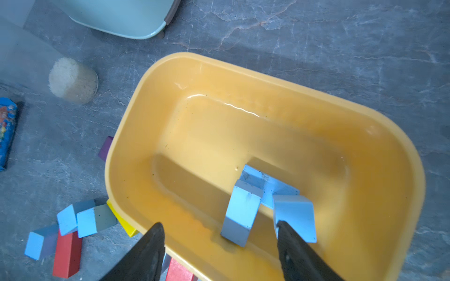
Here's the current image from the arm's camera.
The forward offset of the blue blocks at [239, 214] from the gripper's fingertips along the tool axis is 1.9 in.
The alignment correction needed for the yellow tub at [195, 63] in the tool frame is 1.1 in left and 3.2 in up.
In the photo, the blue blocks at [239, 214] are found to the right of the gripper.
